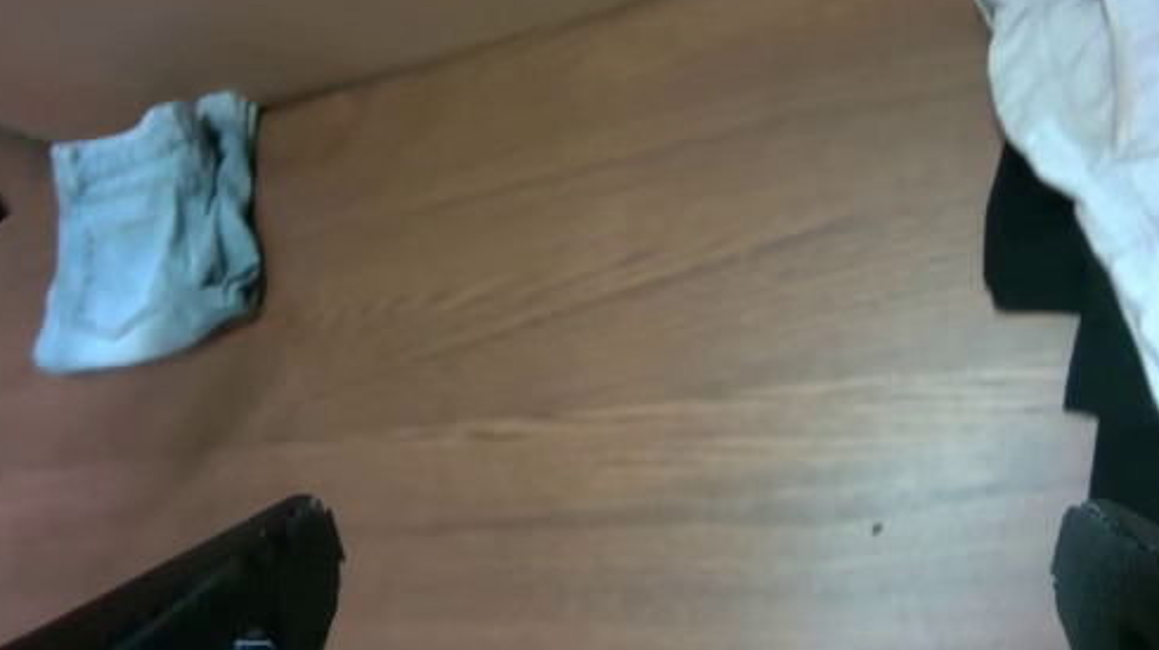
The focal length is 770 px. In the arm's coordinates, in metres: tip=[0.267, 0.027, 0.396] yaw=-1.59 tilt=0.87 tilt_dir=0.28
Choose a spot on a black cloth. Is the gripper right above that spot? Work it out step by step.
Black cloth: pixel (1046, 277)
Spot straight below the gripper: (931, 569)
Gap right in the image ~ 0.089 m
Gap up in the image ~ 0.172 m
Image right, in the arm's axes = (cos(yaw), sin(yaw)) = (cos(-1.59), sin(-1.59)) = (-0.019, -1.000)
Image up, in the arm's axes = (-sin(yaw), cos(yaw)) = (1.000, -0.019)
Move = gap right * image right + gap up * image up = 0.089 * (-0.019, -1.000) + 0.172 * (1.000, -0.019) = (0.170, -0.092) m
Target = tip + move = (0.267, 0.027) + (0.170, -0.092) = (0.437, -0.065) m
Distance to move = sqrt(0.170**2 + (-0.092)**2) = 0.193 m
Lined up (within 0.02 m)? 0.193 >= 0.02, so no
